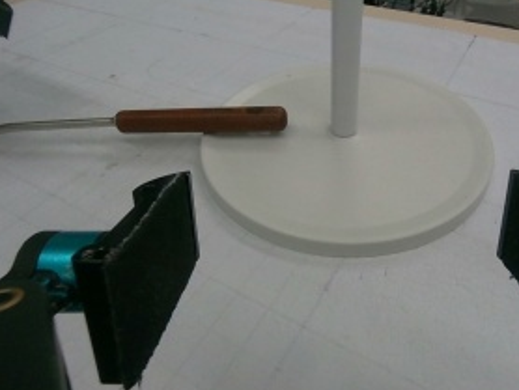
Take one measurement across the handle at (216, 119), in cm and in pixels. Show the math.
Actual span ≈ 12.5 cm
Opposite edges: (114, 119), (286, 119)
Span in the image = 286 - 114 = 172 px
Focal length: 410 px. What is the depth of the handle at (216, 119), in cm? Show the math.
Depth = focal length × actual span / span in the image = 410 × 12.5 / 172 = 29.8 cm
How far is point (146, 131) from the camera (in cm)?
29.8
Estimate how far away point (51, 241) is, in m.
0.074
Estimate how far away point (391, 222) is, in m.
0.232
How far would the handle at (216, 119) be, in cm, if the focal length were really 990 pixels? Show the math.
Depth = focal length × actual span / span in the image = 990 × 12.5 / 172 = 71.9 cm
